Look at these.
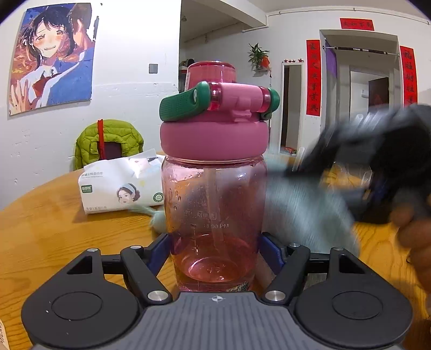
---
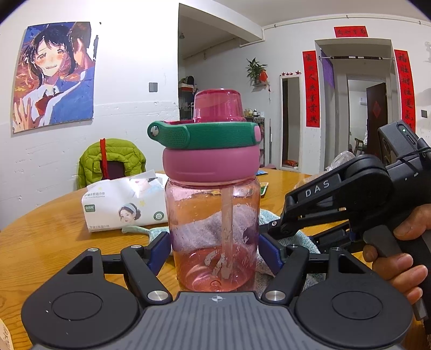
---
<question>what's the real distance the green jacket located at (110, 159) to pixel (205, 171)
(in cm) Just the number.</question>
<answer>141.4</answer>
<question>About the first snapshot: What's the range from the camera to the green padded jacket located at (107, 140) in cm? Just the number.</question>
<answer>120.9</answer>
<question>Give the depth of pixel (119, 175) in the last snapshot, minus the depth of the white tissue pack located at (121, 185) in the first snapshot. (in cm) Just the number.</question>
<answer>102.1</answer>
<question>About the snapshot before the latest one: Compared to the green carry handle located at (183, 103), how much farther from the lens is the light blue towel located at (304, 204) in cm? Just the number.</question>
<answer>4.6</answer>
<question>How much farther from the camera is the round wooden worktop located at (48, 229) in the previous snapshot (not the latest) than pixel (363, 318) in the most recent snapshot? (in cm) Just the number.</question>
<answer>20.2</answer>
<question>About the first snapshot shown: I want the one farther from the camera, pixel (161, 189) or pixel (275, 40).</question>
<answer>pixel (275, 40)</answer>
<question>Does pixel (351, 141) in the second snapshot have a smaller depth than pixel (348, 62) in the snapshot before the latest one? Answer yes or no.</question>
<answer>no</answer>
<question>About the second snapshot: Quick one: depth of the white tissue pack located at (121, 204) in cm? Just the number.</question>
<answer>31.3</answer>
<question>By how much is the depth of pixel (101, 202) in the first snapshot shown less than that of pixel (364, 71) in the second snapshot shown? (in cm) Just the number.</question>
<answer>204.6</answer>
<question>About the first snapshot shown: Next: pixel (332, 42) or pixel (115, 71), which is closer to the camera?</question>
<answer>pixel (115, 71)</answer>
